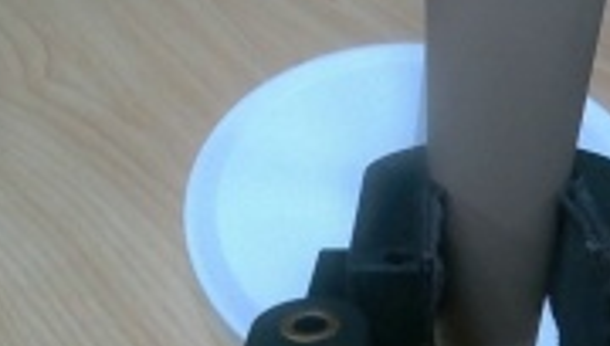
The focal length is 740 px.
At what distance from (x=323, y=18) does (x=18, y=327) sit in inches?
9.22

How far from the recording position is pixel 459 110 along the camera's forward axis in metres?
0.08

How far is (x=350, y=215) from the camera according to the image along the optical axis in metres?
0.31

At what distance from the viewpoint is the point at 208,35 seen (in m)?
0.43

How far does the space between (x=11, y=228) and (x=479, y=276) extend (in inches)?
11.08

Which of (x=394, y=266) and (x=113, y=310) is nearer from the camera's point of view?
(x=394, y=266)

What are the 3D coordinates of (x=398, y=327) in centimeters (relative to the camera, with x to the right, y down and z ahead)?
(1.0, 1.6, 7.5)

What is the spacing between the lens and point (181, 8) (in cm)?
44.8

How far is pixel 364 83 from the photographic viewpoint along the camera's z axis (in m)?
0.37

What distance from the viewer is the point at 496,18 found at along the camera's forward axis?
0.231 feet

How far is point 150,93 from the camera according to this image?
1.295 ft

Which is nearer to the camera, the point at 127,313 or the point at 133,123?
the point at 127,313

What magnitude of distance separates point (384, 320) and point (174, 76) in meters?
0.34

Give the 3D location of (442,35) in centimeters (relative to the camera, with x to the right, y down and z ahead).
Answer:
(1.4, -1.4, 7.5)

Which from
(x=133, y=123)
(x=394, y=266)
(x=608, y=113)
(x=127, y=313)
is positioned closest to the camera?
(x=394, y=266)

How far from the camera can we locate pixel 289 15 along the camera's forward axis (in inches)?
17.22

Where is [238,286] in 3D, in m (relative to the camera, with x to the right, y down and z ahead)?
(-0.024, 0.044, 0.289)

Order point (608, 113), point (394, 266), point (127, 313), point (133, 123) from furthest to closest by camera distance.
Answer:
point (133, 123), point (608, 113), point (127, 313), point (394, 266)

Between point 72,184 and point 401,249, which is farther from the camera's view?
point 72,184

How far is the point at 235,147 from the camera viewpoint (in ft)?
1.13

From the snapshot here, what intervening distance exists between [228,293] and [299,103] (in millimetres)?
114

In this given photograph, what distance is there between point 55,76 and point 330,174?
0.17m
